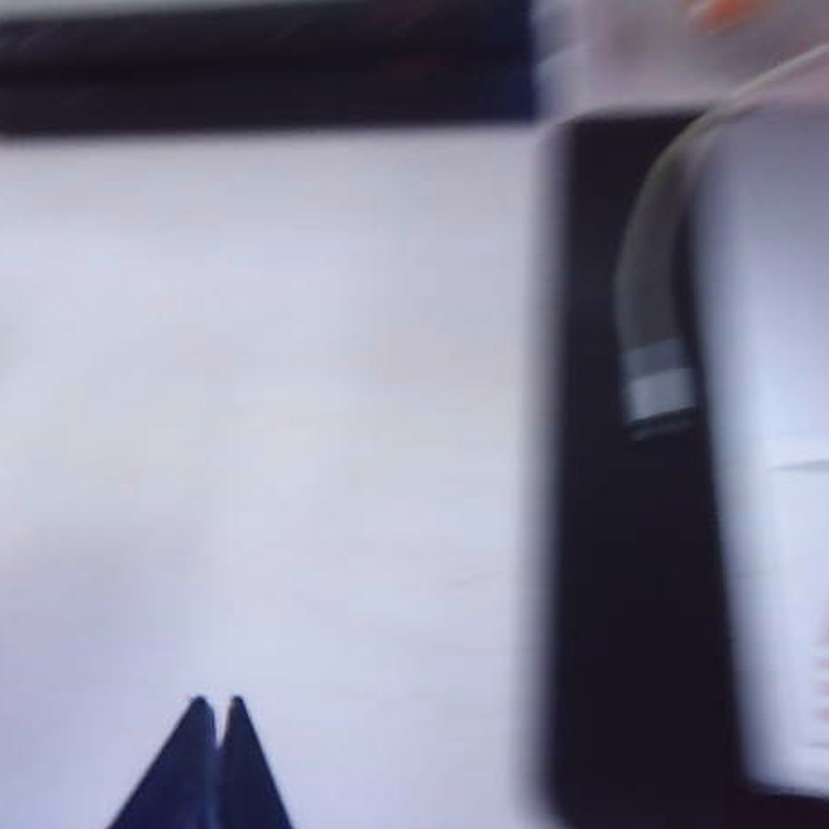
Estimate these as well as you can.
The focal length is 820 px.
Tell me the gap between the fingertips and the grey laptop @ column 795, row 454.
Answer: 8.4 in
